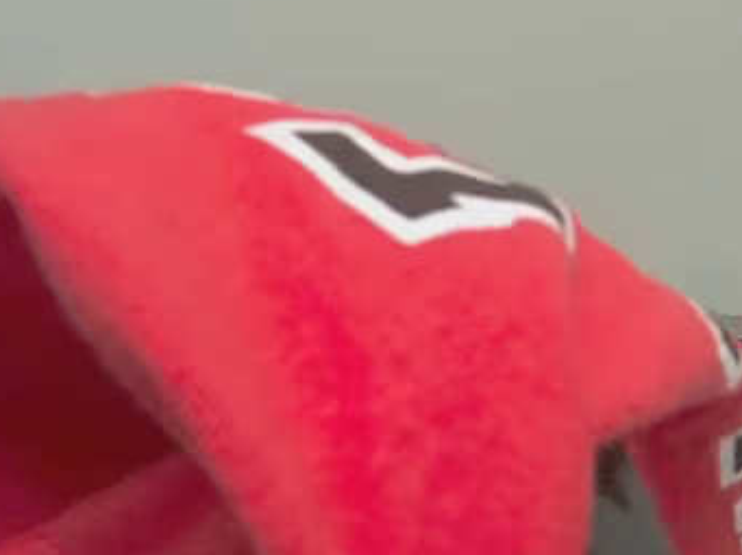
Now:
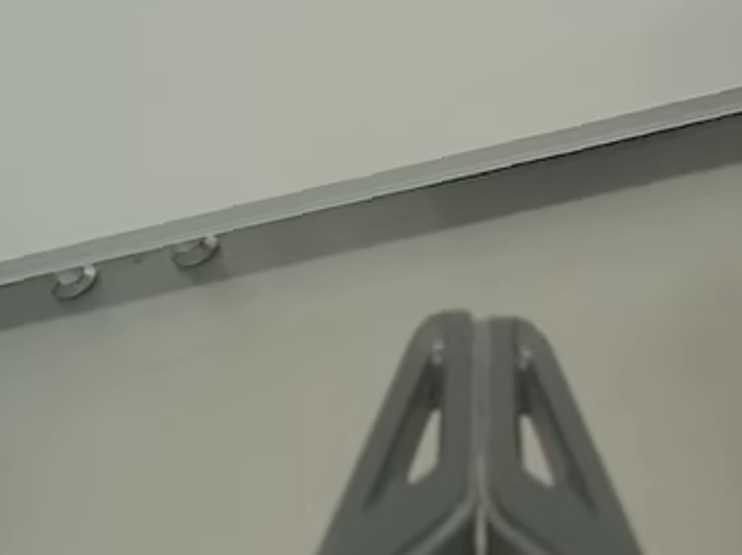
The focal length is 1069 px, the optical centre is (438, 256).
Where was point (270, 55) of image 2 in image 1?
[503, 172]
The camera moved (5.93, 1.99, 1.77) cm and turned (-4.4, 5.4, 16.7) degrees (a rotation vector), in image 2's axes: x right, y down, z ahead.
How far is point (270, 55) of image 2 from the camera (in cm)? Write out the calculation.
Match in image 1: (503, 172)
Lens distortion: small
With the camera's turn undone = (503, 172) rotated by (4.4, -5.4, -16.7) degrees = (365, 89)
Shift in x = 365 - 270 = 95 px
Pixels from centre = 365 - 438 = -73 px
Depth = (focal length * move right - pixels from centre * move ahead) / shift = (1069 * 5.93 - (-73) * 1.77) / 95 = (6339.17 - (-129.21)) / 95 = 6468.38 / 95 = 68.1 cm
